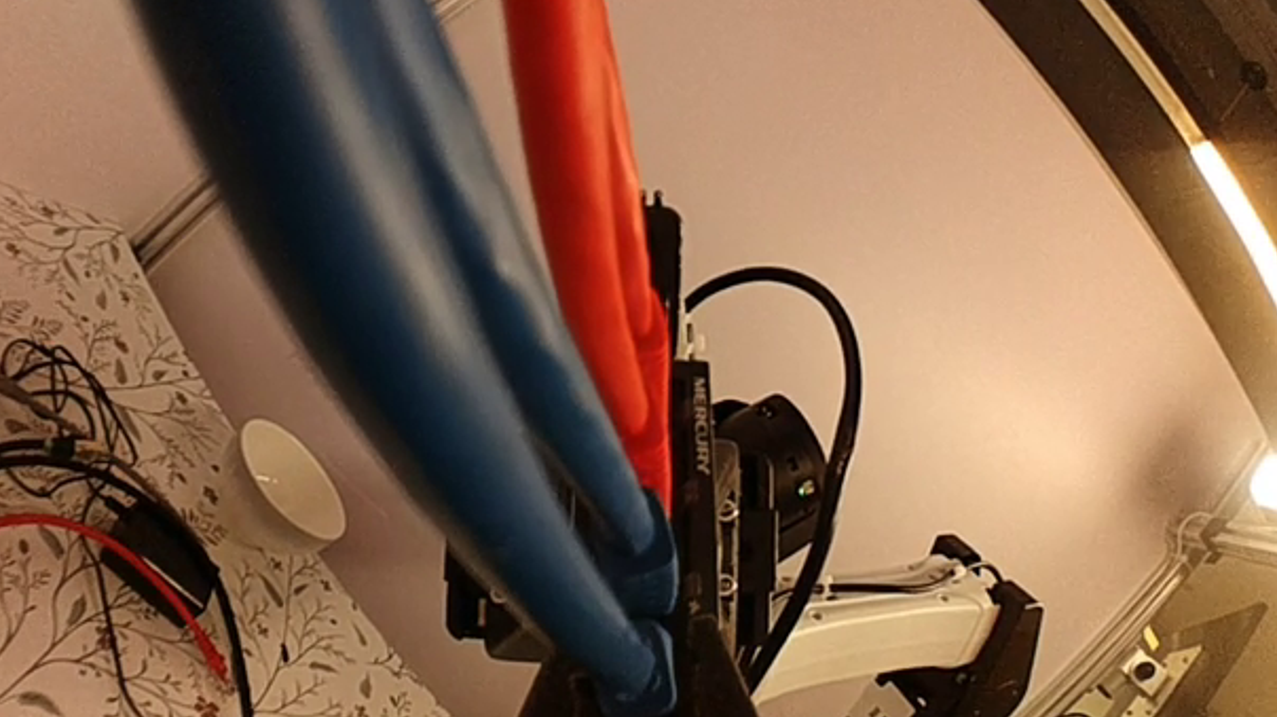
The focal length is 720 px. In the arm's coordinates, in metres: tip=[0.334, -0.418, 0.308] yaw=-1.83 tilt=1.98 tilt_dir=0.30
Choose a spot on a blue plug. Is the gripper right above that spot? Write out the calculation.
Blue plug: at (639, 654)
Going straight down, the gripper lands: below the picture
Offset right in the picture ≈ -0.005 m
Offset up in the picture ≈ -0.028 m (measured parallel to the ground, though from here the point appears above the landing spot)
Picture right, in the arm's axes = (cos(yaw), sin(yaw)) = (cos(-1.83), sin(-1.83)) = (-0.256, -0.967)
Picture up, in the arm's axes = (-sin(yaw), cos(yaw)) = (0.967, -0.256)
Move = offset right · picture right + offset up · picture up = -0.005 · (-0.256, -0.967) + (-0.028) · (0.967, -0.256) = (-0.026, 0.012) m
New position = tip + move = (0.334, -0.418) + (-0.026, 0.012) = (0.308, -0.406) m
Distance to move = √((-0.026)² + 0.012²) = 0.029 m
Lined up (within 0.02 m)? 0.029 ≥ 0.02, so no
